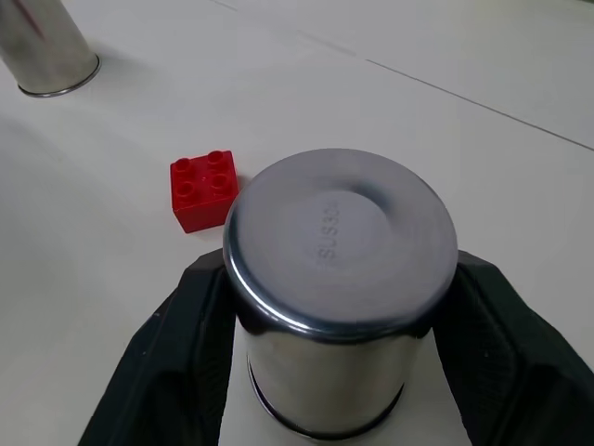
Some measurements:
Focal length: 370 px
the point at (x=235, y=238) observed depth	74 mm
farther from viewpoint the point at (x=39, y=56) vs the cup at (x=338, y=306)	the point at (x=39, y=56)
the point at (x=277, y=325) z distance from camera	65 mm
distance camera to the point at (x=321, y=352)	66 mm
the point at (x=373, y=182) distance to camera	84 mm
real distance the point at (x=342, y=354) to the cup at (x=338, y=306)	9 mm
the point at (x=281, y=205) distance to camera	80 mm
